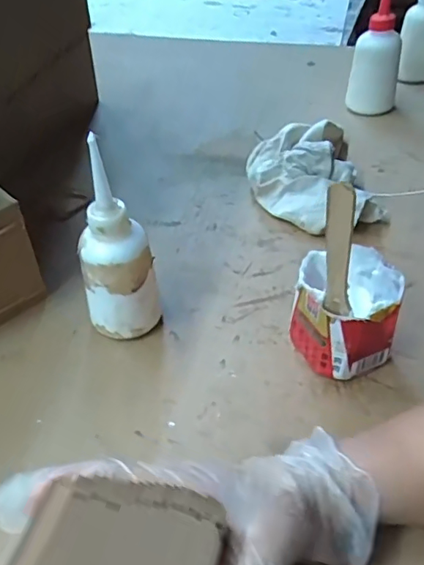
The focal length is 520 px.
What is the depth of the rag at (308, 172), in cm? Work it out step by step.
Edges: (301, 123), (355, 226)
True size ≈ 12.6 cm
Size in pixels = √((355 − 301)² + (226 − 123)²) = 116 px
Depth = focal length × true size / size in pixels = 520 × 12.6 / 116 = 56.5 cm
